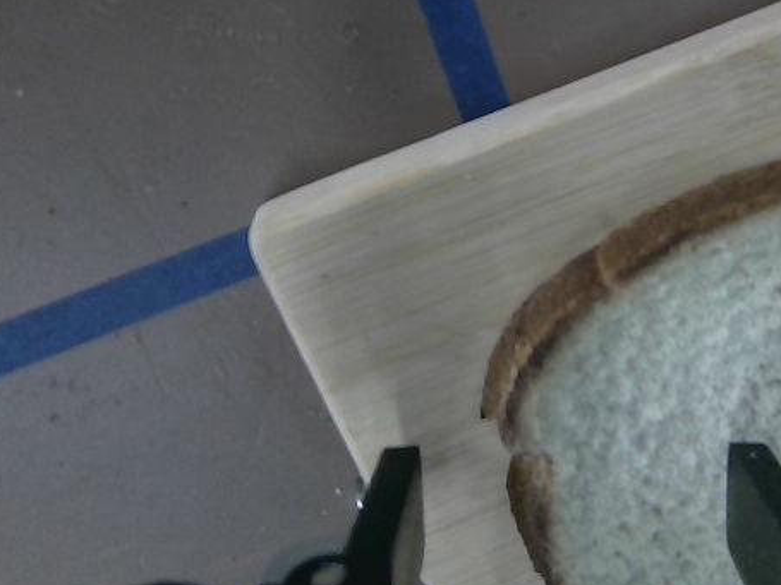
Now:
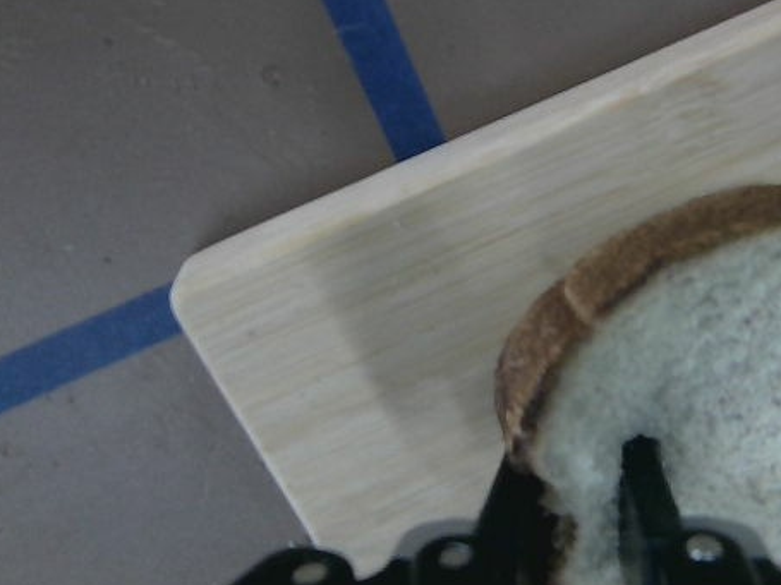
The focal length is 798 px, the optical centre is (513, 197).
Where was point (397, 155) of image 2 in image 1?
[464, 115]
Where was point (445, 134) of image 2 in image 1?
[510, 97]
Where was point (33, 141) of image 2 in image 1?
[122, 84]
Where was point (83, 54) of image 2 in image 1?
[175, 2]
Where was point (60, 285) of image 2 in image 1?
[137, 226]
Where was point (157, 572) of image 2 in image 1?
[208, 512]
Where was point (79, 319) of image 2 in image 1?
[153, 260]
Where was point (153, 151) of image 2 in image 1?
[235, 100]
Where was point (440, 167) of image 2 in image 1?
[510, 125]
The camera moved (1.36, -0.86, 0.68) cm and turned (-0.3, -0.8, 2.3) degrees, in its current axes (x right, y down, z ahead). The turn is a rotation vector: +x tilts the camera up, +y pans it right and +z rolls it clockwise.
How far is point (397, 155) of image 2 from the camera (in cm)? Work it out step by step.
Match in image 1: (464, 115)
Lens distortion: small
Without the rotation = (464, 115) rotated by (0.3, 0.8, -2.3) degrees = (472, 113)
Parallax in x = 472 - 397 = 75 px
Pixels from centre = 472 - 513 = -41 px
Depth = (focal length * move right - pixels from centre * move ahead) / parallax = (798 * 1.36 - (-41) * 0.68) / 75 = (1085.28 - (-27.88)) / 75 = 1113.16 / 75 = 14.8 cm
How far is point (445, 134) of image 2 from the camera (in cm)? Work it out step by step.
Match in image 1: (510, 97)
Lens distortion: small
Without the rotation = (510, 97) rotated by (0.3, 0.8, -2.3) degrees = (517, 93)
Parallax in x = 517 - 445 = 72 px
Pixels from centre = 517 - 513 = 4 px
Depth = (focal length * move right - pixels from centre * move ahead) / parallax = (798 * 1.36 - 4 * 0.68) / 72 = (1085.28 - 2.72) / 72 = 1082.56 / 72 = 15.0 cm
